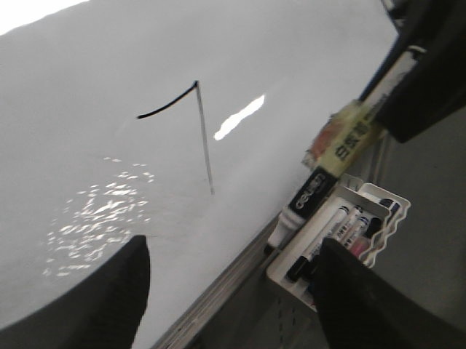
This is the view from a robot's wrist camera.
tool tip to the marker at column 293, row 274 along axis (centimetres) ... 28.8
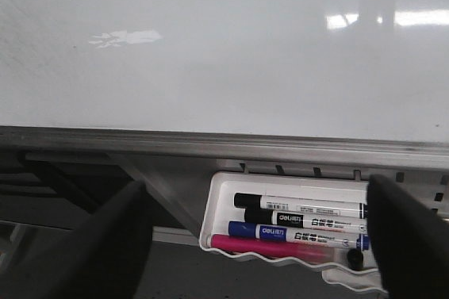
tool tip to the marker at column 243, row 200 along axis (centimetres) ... 26.8
